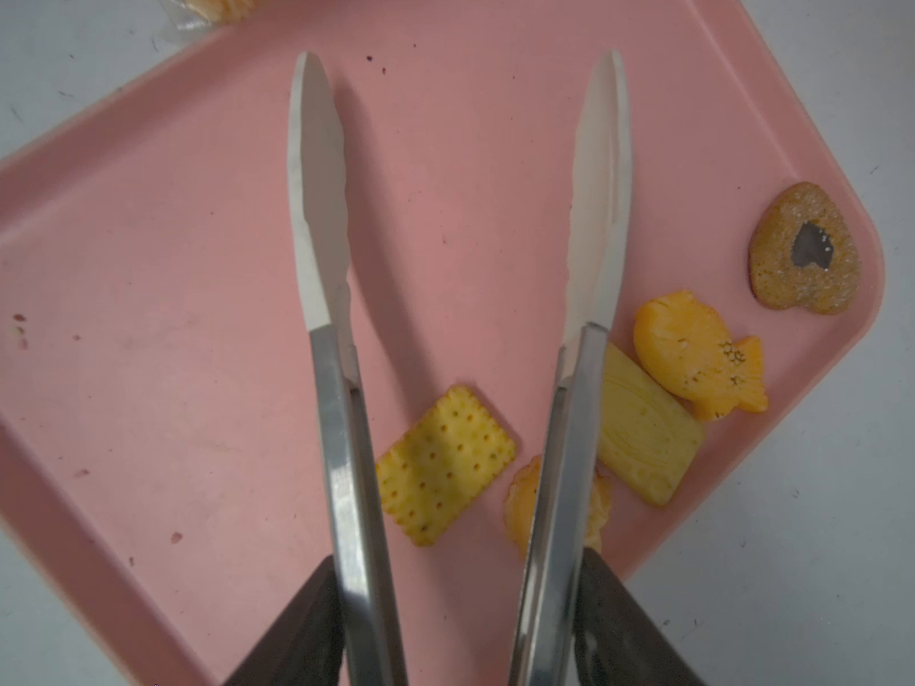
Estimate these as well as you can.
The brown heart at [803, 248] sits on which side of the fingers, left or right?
Right, no doubt.
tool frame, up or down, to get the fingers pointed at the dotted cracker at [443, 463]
Shift down.
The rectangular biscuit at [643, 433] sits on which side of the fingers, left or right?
Right, no doubt.
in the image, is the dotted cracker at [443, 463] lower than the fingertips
No.
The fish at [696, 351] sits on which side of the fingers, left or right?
Right, no doubt.
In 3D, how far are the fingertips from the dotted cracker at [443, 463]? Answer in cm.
Distance is 7.3 centimetres.
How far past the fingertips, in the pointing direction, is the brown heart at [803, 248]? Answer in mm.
Still 150 millimetres.
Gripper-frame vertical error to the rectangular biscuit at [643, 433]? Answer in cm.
It's 2.1 centimetres down in the gripper's frame.
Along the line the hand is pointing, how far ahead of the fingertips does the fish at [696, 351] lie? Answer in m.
Approx. 0.100 metres.
